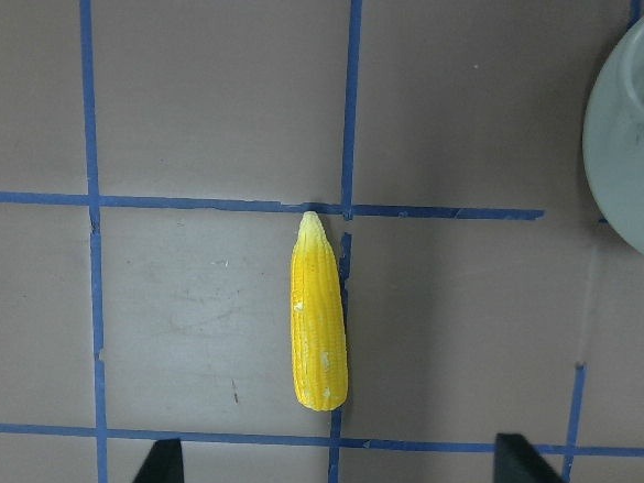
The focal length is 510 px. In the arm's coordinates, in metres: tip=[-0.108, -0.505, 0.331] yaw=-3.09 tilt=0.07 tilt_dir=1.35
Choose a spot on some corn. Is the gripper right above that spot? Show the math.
Corn: at (319, 363)
Spot straight below the gripper: (315, 273)
Offset right in the image ≈ 0.003 m
Offset up in the image ≈ -0.080 m
Image right, in the arm's axes = (cos(yaw), sin(yaw)) = (cos(-3.09), sin(-3.09)) = (-0.999, -0.052)
Image up, in the arm's axes = (-sin(yaw), cos(yaw)) = (0.052, -0.999)
Move = offset right × image right + offset up × image up = 0.003 × (-0.999, -0.052) + (-0.080) × (0.052, -0.999) = (-0.007, 0.080) m
Goal = tip + move = (-0.108, -0.505) + (-0.007, 0.080) = (-0.115, -0.425) m
Distance to move = √((-0.007)² + 0.080²) = 0.080 m
Lined up (within 0.02 m)? 0.080 ≥ 0.02, so no
